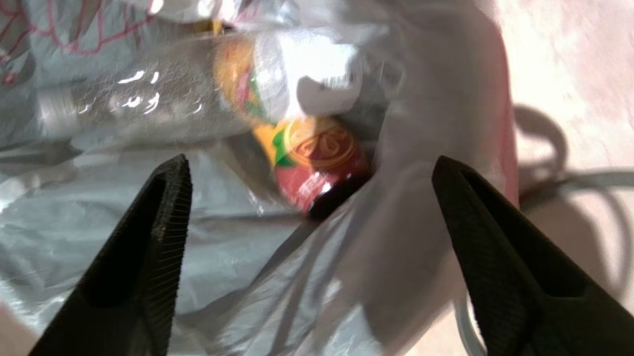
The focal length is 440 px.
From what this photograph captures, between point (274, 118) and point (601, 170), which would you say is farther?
point (601, 170)

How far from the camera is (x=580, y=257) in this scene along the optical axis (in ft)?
1.384

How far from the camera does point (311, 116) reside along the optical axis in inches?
12.07

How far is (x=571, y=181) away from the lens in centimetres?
40.2

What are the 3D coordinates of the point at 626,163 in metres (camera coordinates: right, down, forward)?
(0.260, -0.012, 0.388)

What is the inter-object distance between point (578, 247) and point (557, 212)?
1.56 inches

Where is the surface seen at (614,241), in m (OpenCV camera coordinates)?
(0.266, 0.057, 0.410)

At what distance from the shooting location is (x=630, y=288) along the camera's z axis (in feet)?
1.376

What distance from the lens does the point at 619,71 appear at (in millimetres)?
365

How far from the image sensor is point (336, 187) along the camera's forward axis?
1.006ft

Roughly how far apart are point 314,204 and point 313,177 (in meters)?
0.019

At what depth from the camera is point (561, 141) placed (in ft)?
1.288

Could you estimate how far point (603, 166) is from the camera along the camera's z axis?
1.286 feet

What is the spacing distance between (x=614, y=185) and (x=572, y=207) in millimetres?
36

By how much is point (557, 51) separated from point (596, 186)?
12.4 centimetres

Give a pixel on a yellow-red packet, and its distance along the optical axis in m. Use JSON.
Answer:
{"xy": [315, 150], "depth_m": 0.307}
